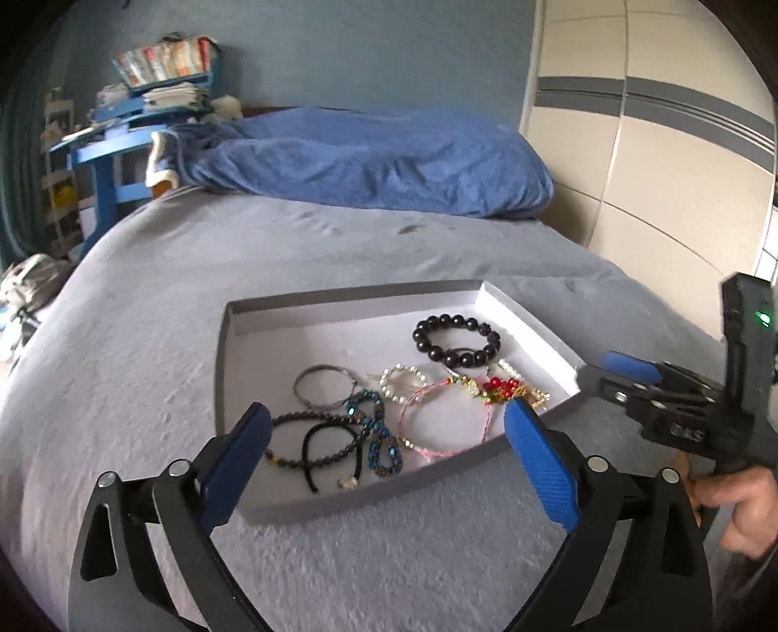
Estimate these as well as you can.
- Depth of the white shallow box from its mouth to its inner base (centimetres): 3
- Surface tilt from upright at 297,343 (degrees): 89
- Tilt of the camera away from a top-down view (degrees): 58
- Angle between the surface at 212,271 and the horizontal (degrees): 0
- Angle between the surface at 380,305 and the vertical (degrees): 11
